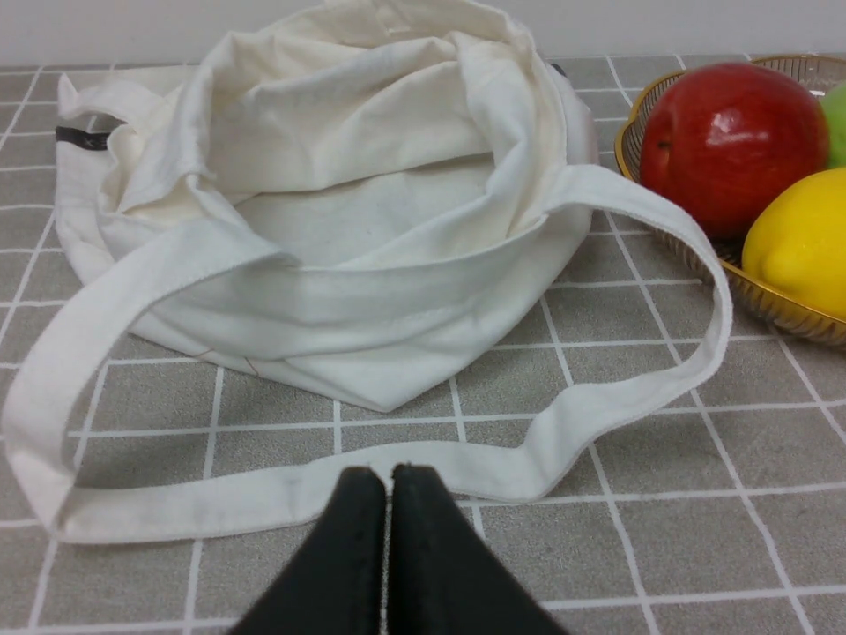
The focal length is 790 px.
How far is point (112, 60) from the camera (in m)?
0.54
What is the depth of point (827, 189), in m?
0.32
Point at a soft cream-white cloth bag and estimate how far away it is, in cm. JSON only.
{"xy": [322, 219], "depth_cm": 40.6}
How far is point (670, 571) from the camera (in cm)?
26.1
